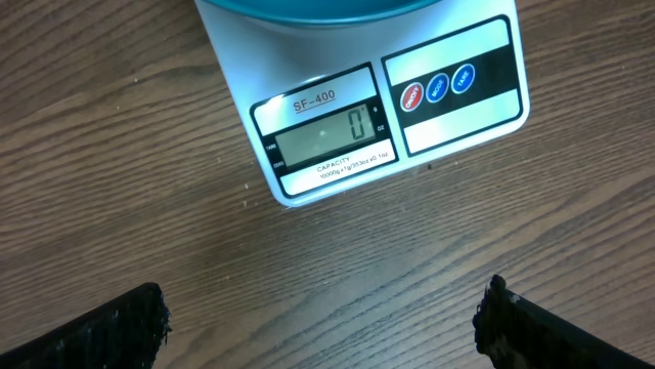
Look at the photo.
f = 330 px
> Is the scale at (366, 97) still farther away than 5.4 centimetres along the line the tool tip is pointing? (Y/N)
Y.
> How far away along the pointing direction is the display at (340, 131) from the gripper fingertips (centimeters)? Digits only.
10.5
> Tell me how to nudge the arm so it's aiming right at the scale at (366, 97). (in centimeters) Digits only. Count right and down as positive.
(2.1, -3.6)
> vertical offset of the display at (340, 131) from the tool axis in the end effector's frame (centimeters)? Digits only. Use signs: + is down.
-1.8
> How far do the fingertips need to slide left or right to match up with the display at (340, 131) (centimeters)? Digits only. Count right as positive.
0.7
